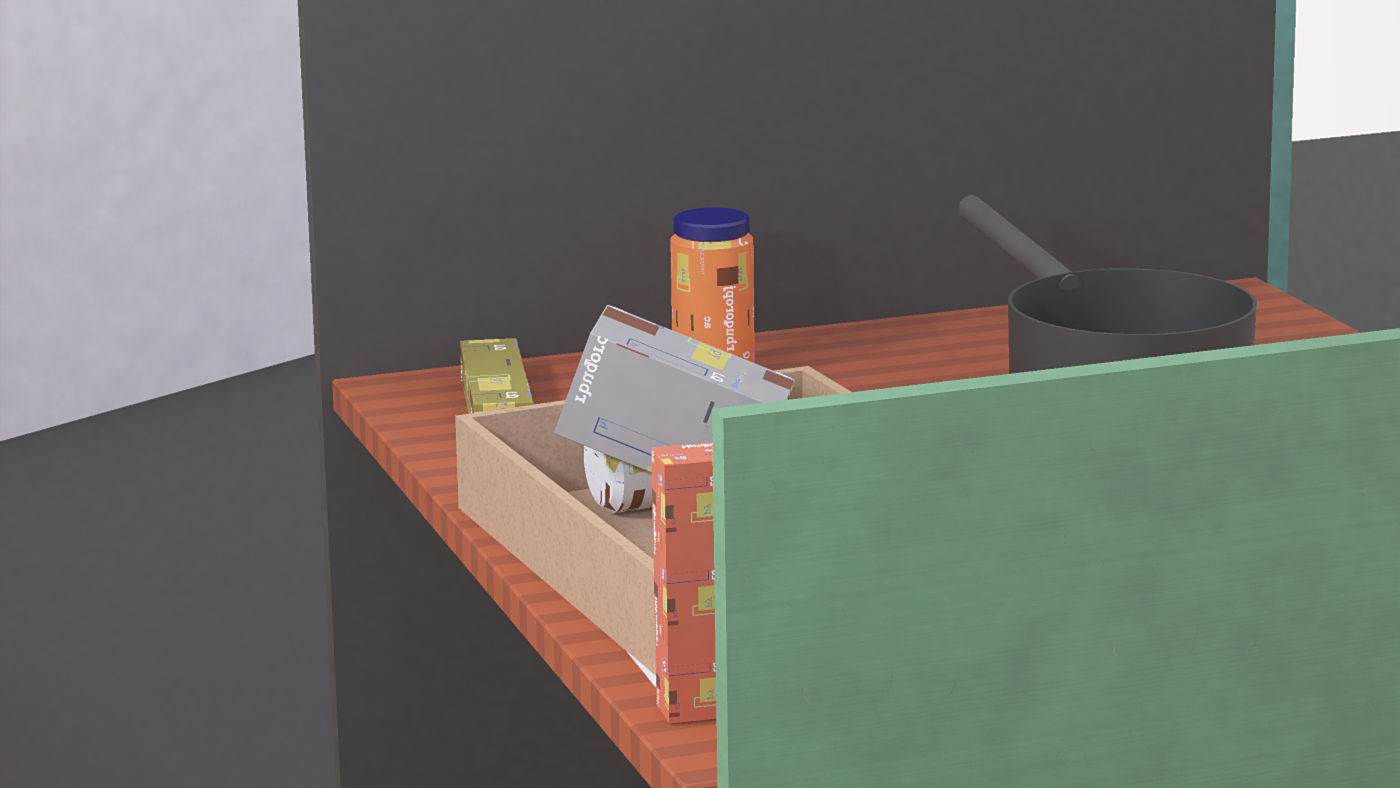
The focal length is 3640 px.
[INFO] depth to the jar @ x=714, y=279: 3.07 metres
[INFO] pixel x=684, y=447/pixel x=979, y=210 farther from lens: pixel x=979, y=210
[INFO] nearer item, pixel x=701, y=287 vs pixel x=626, y=613: pixel x=626, y=613
